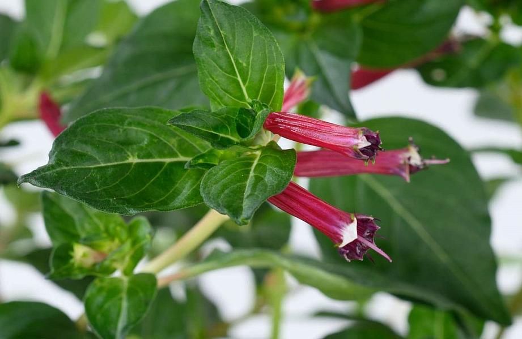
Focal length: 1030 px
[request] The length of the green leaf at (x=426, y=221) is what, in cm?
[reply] 5.8 centimetres
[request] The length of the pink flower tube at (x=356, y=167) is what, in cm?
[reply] 2.9 centimetres
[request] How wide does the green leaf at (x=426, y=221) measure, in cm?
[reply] 3.6 centimetres
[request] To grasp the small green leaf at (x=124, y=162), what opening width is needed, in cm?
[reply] 1.8 centimetres
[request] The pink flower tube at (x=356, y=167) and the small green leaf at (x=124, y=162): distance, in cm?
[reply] 4.3 centimetres
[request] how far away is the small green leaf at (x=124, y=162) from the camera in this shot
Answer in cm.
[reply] 17.8 centimetres
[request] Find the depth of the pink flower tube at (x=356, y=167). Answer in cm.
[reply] 19.1 centimetres
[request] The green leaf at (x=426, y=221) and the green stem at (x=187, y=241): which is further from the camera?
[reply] The green leaf
